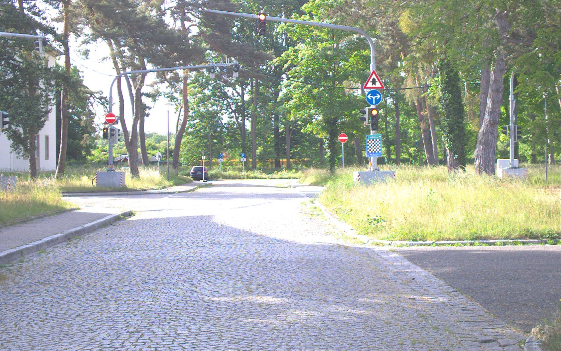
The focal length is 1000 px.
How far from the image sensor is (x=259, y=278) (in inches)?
515

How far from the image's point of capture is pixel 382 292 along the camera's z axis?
11.9 m

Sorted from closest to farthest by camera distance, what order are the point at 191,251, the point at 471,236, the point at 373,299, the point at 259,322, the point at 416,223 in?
the point at 259,322, the point at 373,299, the point at 191,251, the point at 471,236, the point at 416,223

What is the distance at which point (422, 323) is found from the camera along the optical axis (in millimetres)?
9698

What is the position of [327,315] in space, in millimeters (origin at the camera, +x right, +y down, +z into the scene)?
(495, 1430, 10038)

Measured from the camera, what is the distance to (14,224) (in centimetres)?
2235

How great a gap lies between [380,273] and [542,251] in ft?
13.6

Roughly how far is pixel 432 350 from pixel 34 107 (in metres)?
44.2

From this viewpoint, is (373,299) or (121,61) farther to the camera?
(121,61)

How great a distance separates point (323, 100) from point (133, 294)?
2149 inches

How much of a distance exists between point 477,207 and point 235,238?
15.8 ft

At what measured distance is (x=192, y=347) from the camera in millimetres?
8194

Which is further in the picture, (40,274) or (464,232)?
(464,232)

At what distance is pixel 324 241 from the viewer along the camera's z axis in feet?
63.3

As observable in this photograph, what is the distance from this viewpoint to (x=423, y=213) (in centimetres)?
2001

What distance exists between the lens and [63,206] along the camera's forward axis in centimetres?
2849

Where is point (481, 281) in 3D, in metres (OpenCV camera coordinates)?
(2.59, 1.39, 12.78)

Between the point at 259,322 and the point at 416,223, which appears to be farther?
the point at 416,223

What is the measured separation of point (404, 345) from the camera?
848 centimetres

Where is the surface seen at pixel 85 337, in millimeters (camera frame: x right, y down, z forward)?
(-1689, 1441, 8765)

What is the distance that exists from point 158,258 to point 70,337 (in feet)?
23.0

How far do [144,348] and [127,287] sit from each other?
12.9 feet

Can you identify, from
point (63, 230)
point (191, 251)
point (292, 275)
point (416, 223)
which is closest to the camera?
point (292, 275)
